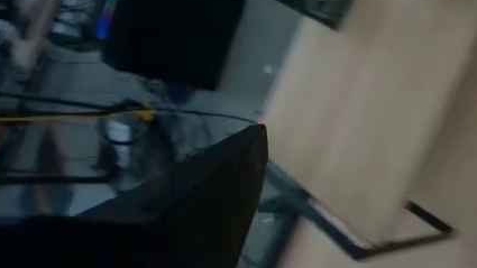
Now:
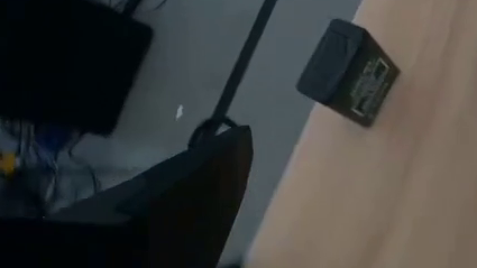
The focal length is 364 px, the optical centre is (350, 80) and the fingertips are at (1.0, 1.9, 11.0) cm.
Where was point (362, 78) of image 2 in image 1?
out of view
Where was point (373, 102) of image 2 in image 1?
[335, 7]
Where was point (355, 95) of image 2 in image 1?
out of view
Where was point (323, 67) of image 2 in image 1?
out of view
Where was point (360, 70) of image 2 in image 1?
out of view
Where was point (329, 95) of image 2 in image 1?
out of view
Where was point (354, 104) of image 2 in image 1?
[309, 5]
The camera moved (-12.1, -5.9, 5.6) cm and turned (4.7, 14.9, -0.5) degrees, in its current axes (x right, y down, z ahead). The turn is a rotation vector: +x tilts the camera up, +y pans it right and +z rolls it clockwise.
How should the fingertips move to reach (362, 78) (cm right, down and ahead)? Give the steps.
Match in image 1: out of view, so can't triangulate
Estimated depth ≈ 25.4 cm
Right of the camera = (x - centre x) · depth / focal length = (362 - 350) · 25.4 / 364 = 0.8 cm
Down from the camera = (y - centre y) · depth / focal length = (78 - 80) · 25.4 / 364 = -0.1 cm
Offset = (right, down, depth) - fingertips = (0.8, -0.1, 25.4) - (1.0, 1.9, 11.0) = (-0.2, -2.0, 14.4) cm
Would closing now pinch that exact spot? no
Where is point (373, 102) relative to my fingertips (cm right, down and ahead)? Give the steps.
Match in image 1: (335, 7)
Lens distortion: small
Corrected for the turn = (335, 7) rotated by (-4.7, -14.9, 0.5) degrees = (238, 35)
Disparity in x = 238 - 373 = -135 px
Pixels from centre = 238 - 350 = -112 px
Depth = (focal length · move right - pixels from centre · move ahead) / disparity = (364 · (-12.1) - (-112) · 5.6) / (-135) = (-4404.4 - (-627.2)) / (-135) = -3777.2 / (-135) = 28.0 cm
Right of the camera = (x - centre x) · depth / focal length = (373 - 350) · 28.0 / 364 = 1.8 cm
Down from the camera = (y - centre y) · depth / focal length = (102 - 80) · 28.0 / 364 = 1.7 cm
Offset = (right, down, depth) - fingertips = (1.8, 1.7, 28.0) - (1.0, 1.9, 11.0) = (0.8, -0.2, 17.0) cm
Would closing now pinch that exact spot? no
